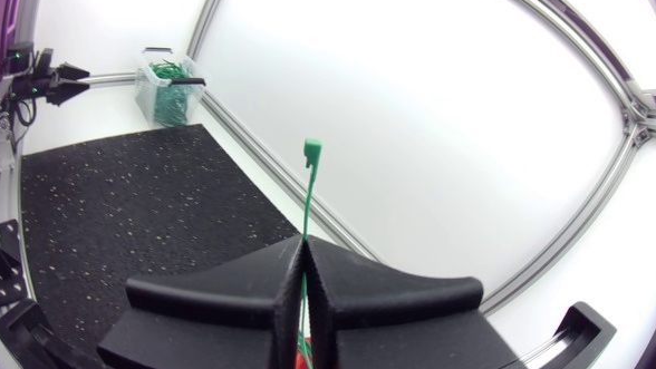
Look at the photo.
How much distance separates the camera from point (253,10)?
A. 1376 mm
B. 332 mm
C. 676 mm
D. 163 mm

C

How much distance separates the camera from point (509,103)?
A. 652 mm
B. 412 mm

B

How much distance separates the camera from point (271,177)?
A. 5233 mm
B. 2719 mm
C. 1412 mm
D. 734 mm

D

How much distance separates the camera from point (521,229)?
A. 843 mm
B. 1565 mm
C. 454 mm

C

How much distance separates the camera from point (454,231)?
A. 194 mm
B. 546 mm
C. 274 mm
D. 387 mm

B

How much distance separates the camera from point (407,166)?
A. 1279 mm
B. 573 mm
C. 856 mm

B

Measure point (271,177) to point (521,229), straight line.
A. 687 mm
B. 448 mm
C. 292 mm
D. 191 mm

A

